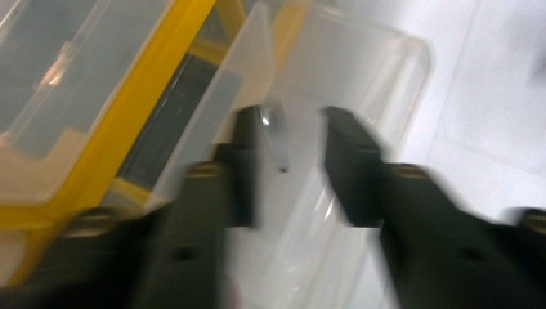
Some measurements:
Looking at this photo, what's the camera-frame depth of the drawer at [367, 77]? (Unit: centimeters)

I'd say 22.2 centimeters.

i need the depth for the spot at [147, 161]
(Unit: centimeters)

About 20.4 centimeters.

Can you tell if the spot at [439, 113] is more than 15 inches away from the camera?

No.

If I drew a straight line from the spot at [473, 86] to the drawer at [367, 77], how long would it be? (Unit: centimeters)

About 7.9 centimeters, straight-line.

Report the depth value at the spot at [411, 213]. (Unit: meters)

The camera is 0.066 meters from the spot at [411, 213].

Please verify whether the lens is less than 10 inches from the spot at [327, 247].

Yes.

